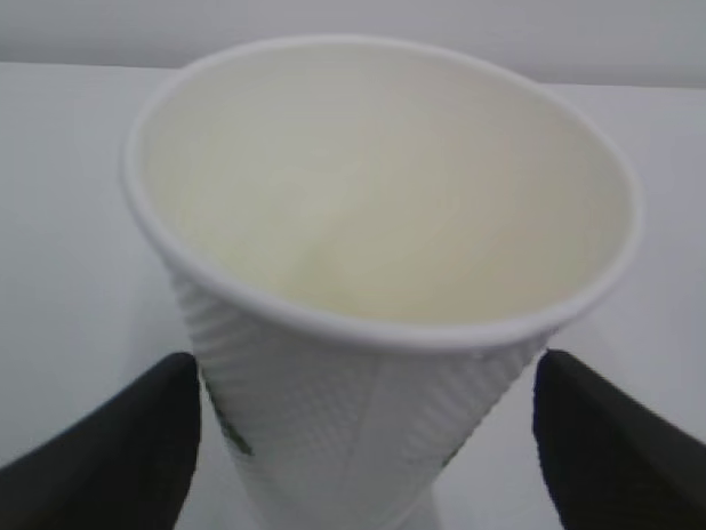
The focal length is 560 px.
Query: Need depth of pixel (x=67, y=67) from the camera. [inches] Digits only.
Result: 12.4
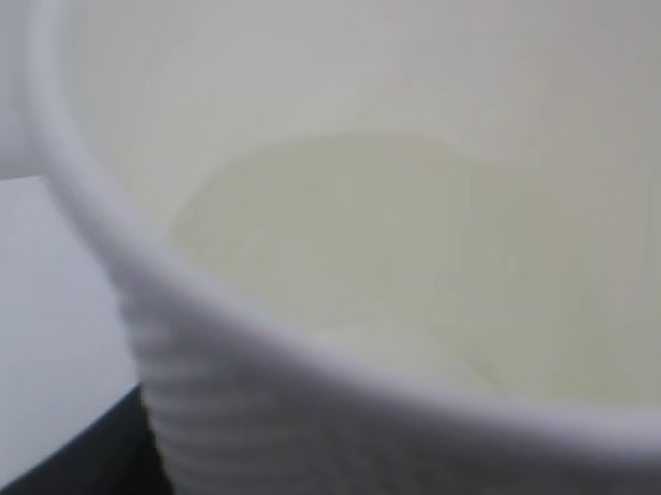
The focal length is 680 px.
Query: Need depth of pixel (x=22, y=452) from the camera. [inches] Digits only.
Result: 8.0
